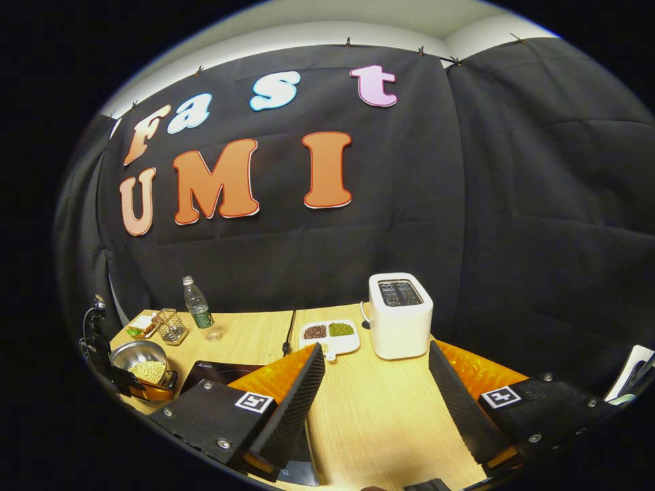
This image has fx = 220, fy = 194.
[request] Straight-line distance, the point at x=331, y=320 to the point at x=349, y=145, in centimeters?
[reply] 62 cm
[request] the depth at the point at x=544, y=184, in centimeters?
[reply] 36 cm
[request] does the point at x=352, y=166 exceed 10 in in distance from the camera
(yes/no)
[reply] Yes
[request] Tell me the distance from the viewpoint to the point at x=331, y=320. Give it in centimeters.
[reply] 60 cm
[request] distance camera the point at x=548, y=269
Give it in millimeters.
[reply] 365 mm
